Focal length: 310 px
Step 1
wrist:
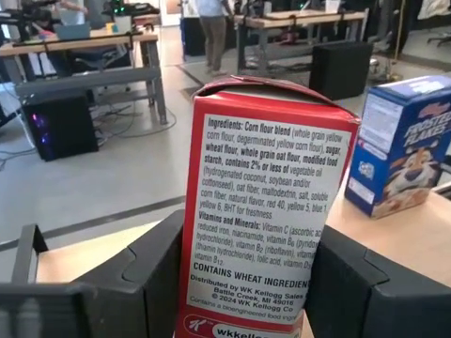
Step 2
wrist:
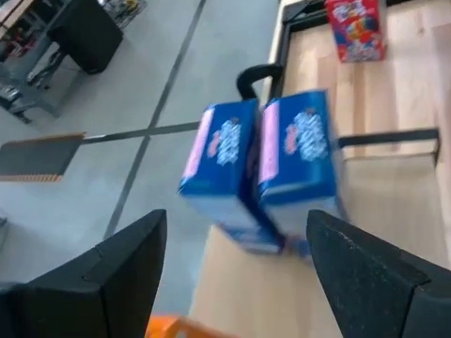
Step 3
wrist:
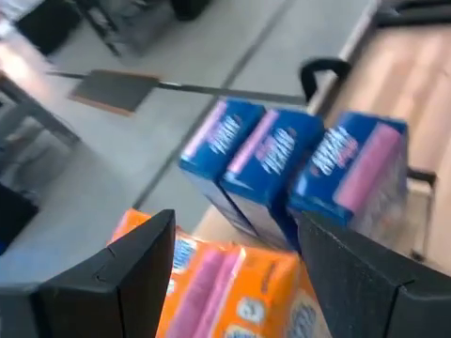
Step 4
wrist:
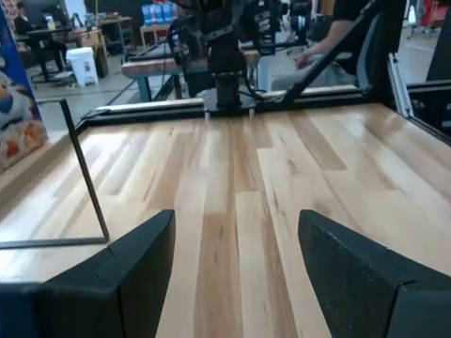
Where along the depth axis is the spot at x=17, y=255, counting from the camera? 35.9 centimeters
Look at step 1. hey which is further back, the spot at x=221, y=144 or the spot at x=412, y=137 the spot at x=412, y=137
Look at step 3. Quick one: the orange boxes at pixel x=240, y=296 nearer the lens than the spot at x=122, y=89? yes
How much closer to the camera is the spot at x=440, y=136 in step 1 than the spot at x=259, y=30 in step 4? 23.3 centimeters
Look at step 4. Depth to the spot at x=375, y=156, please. 51.1 centimeters
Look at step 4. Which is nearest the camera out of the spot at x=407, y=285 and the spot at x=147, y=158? the spot at x=407, y=285
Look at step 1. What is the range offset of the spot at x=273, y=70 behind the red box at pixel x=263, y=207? 381.7 centimeters
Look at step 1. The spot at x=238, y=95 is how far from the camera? 7.8 centimeters
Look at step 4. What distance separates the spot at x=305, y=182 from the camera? 45.5 centimeters
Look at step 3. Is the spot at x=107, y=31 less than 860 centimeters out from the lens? yes
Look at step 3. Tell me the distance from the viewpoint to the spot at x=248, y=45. 253.3 centimeters
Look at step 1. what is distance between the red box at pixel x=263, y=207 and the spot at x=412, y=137 23.8 centimeters
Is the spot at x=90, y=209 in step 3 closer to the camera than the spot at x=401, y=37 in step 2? no
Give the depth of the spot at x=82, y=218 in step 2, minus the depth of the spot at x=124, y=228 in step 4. 168.0 centimeters
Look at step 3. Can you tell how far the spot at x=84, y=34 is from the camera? 476.4 centimeters
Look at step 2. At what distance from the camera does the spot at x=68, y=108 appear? 316.7 centimeters
